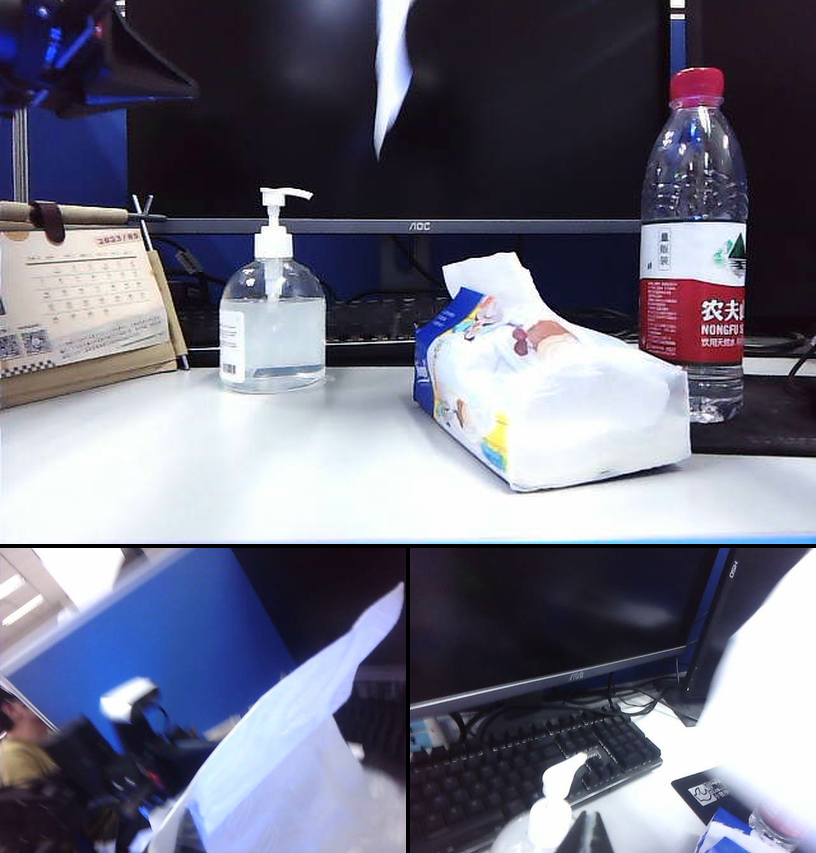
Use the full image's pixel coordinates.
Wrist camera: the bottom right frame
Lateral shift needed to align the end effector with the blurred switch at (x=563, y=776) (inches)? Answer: The sideways correction needed to align the end effector with the blurred switch at (x=563, y=776) is 1.1 inches left.
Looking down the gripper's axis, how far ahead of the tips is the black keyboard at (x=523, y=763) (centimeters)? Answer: Only counting the approach direction, the black keyboard at (x=523, y=763) is forward of the fingertip plane by 21.0 centimeters.
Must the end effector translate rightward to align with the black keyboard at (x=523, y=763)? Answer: No.
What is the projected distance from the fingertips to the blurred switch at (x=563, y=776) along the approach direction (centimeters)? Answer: The forward offset of the blurred switch at (x=563, y=776) from the gripper's fingertips along the gripper's axis is 8.1 centimeters.
